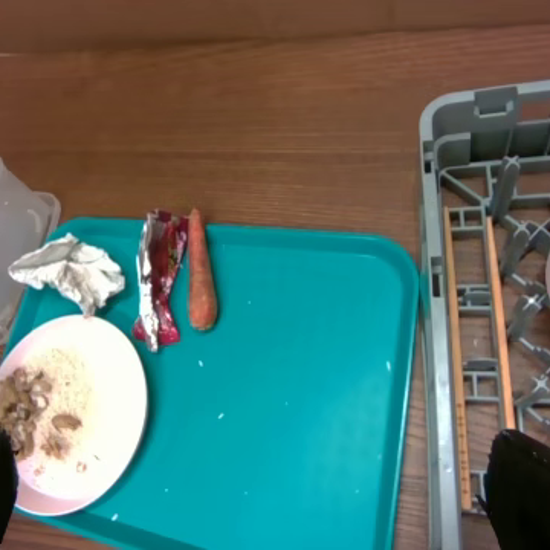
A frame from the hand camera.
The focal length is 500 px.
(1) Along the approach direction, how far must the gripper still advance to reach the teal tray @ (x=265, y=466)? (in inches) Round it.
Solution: The teal tray @ (x=265, y=466) is 9 in ahead.
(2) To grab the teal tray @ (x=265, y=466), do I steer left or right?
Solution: For the teal tray @ (x=265, y=466), it's right.
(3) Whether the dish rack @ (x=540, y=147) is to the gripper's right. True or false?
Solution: True
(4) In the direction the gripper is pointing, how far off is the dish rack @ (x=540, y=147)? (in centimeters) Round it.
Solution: 35 cm forward.
